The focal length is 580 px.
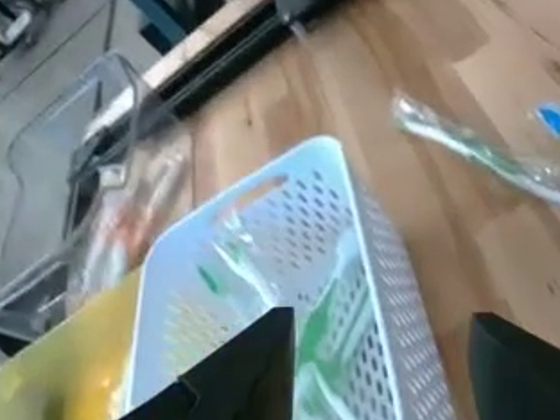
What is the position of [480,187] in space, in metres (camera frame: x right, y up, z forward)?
(0.121, 0.014, 0.341)

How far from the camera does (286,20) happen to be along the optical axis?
0.584 metres

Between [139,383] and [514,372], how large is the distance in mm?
265

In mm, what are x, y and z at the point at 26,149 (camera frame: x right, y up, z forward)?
(-272, 64, 659)

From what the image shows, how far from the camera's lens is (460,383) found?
27.9 centimetres

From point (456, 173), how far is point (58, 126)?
1.527 ft

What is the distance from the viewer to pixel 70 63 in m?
4.343

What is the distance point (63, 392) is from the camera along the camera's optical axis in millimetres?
471

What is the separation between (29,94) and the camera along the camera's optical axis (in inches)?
179.39

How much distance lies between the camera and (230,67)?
0.628 metres

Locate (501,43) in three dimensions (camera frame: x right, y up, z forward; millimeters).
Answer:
(155, 116, 400)

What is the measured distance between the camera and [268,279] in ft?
1.128

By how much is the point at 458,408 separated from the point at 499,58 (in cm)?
24.4

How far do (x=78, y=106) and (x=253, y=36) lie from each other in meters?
0.199

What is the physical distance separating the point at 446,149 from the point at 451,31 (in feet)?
0.394

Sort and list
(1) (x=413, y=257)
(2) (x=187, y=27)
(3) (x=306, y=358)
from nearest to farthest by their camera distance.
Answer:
(3) (x=306, y=358) → (1) (x=413, y=257) → (2) (x=187, y=27)

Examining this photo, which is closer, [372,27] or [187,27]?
[372,27]

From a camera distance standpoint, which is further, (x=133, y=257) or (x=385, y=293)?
(x=133, y=257)

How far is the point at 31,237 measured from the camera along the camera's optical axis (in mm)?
660

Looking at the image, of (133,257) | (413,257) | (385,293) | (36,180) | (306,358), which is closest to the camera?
(385,293)

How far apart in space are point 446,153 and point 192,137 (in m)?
0.318

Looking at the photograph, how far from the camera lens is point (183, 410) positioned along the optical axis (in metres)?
0.068

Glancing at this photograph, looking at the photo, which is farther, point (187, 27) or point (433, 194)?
point (187, 27)
